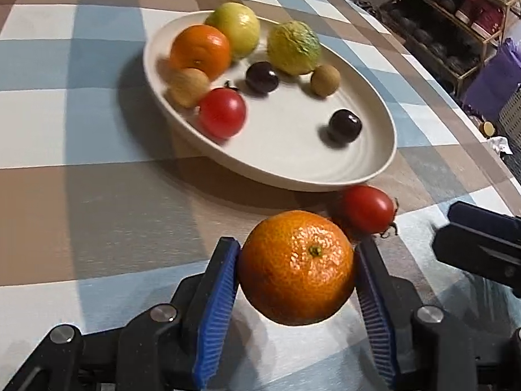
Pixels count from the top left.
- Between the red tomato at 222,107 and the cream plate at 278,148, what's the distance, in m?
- 0.053 meters
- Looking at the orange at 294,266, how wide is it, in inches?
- 1.5 inches
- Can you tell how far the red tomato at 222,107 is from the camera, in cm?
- 19.9 centimeters
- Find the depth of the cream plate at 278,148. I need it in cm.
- 23.4 centimeters
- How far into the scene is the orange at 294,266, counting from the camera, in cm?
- 10.5 centimeters
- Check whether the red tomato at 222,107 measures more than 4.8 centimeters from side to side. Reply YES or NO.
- NO
